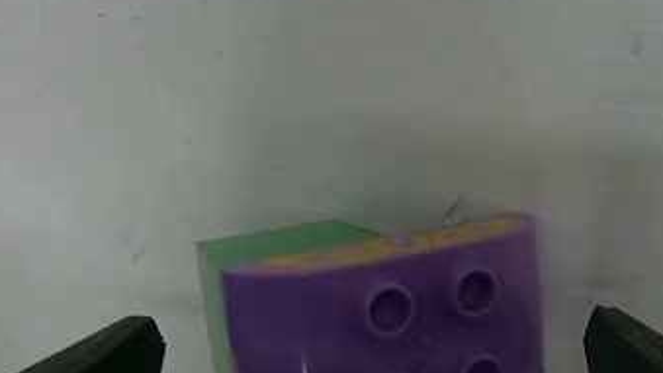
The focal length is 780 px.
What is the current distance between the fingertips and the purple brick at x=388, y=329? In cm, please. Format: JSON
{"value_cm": 1.9}

